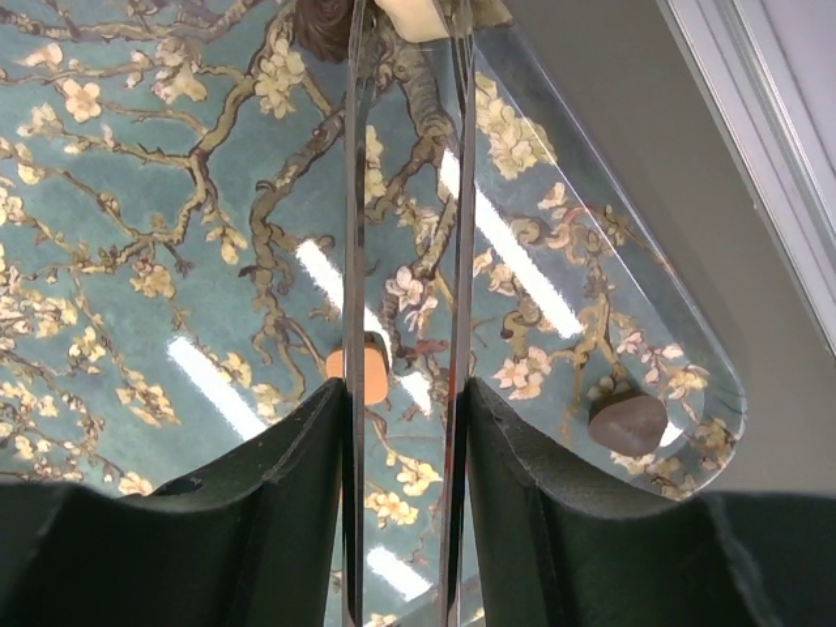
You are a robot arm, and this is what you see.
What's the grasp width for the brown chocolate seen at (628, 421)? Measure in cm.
3.3

